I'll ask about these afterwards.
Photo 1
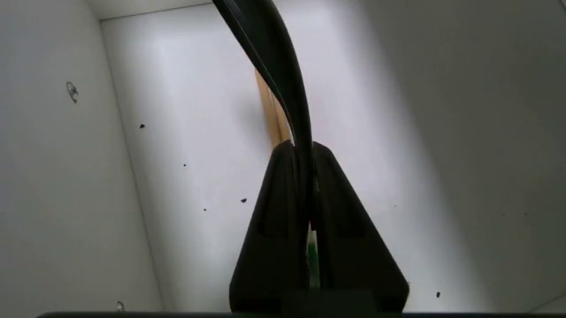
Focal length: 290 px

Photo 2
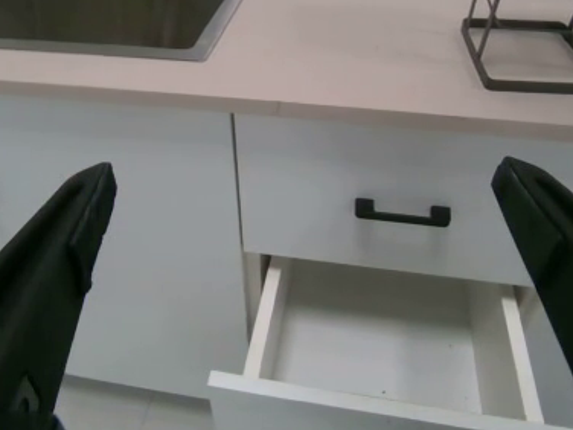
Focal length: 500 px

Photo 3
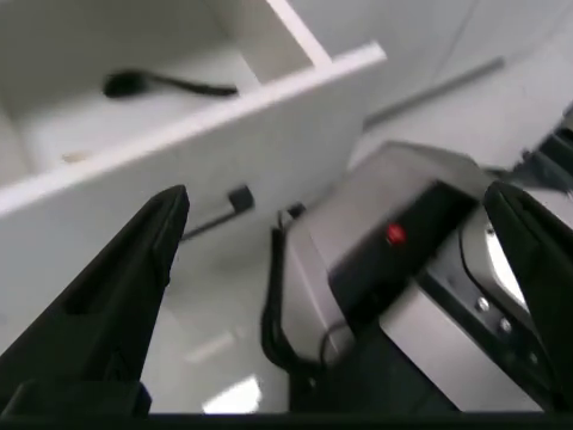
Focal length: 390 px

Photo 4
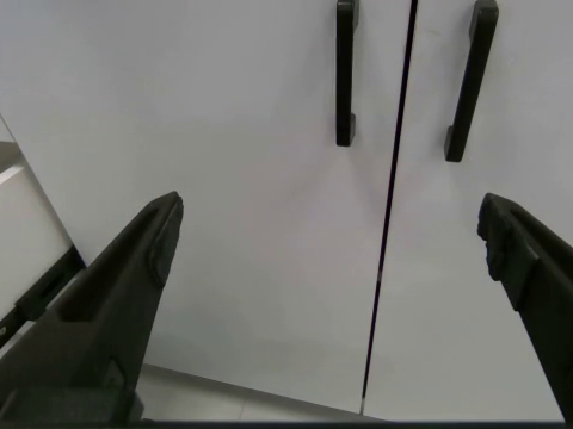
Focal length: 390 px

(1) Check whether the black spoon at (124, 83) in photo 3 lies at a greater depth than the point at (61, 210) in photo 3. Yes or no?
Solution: Yes
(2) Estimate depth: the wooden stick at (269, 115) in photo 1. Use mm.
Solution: 189 mm, roughly.
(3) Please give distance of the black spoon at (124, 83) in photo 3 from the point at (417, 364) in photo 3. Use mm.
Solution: Approximately 441 mm.
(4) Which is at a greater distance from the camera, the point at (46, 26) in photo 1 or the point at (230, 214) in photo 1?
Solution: The point at (230, 214) in photo 1 is further.
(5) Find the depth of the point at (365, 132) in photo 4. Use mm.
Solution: 293 mm or so.
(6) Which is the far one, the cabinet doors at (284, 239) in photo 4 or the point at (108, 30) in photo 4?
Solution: The cabinet doors at (284, 239) in photo 4 is further away.
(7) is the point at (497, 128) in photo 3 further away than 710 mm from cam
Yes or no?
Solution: Yes
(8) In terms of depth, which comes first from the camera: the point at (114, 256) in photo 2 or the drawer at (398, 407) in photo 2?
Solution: Going with the drawer at (398, 407) in photo 2.
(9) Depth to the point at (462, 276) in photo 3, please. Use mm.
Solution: Its depth is about 338 mm.
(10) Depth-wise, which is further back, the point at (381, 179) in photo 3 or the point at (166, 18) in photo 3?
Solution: The point at (381, 179) in photo 3 is further.
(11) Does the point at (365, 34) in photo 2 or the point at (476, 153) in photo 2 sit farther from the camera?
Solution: It would be the point at (365, 34) in photo 2.
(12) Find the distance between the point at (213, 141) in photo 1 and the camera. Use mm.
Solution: About 188 mm.
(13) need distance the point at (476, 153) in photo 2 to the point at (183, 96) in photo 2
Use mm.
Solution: Somewhere around 289 mm.
